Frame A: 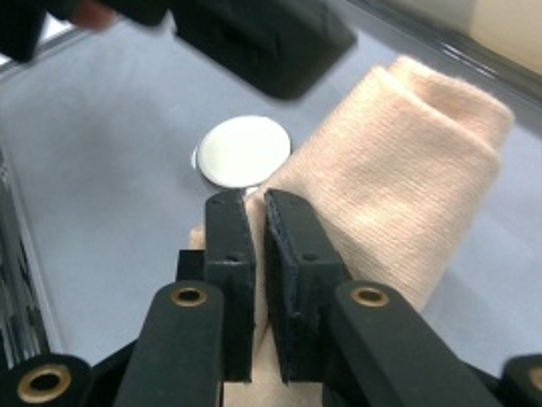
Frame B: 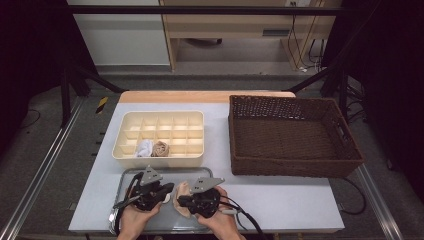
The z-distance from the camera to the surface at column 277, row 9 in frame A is 96 mm.
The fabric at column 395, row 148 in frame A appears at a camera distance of 80 mm.
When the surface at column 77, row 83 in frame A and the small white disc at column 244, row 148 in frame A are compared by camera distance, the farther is the surface at column 77, row 83 in frame A.
